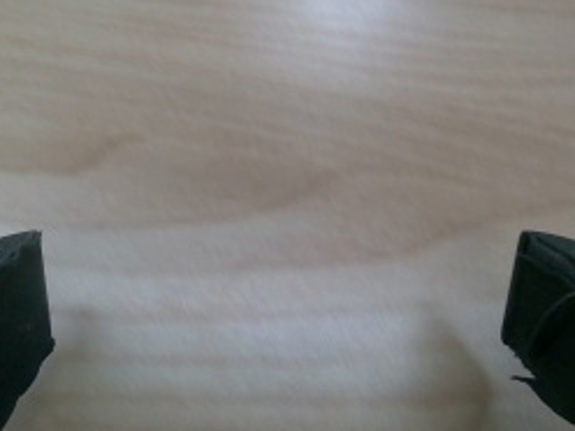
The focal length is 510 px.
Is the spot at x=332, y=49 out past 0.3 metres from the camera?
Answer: no
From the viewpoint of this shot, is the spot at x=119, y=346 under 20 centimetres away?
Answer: yes
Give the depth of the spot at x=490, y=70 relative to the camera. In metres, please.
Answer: 0.148 metres
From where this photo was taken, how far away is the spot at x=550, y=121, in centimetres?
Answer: 14.2 centimetres
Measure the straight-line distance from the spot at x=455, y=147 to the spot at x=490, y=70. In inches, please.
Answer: 1.2 inches
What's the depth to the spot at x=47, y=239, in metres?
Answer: 0.109 metres
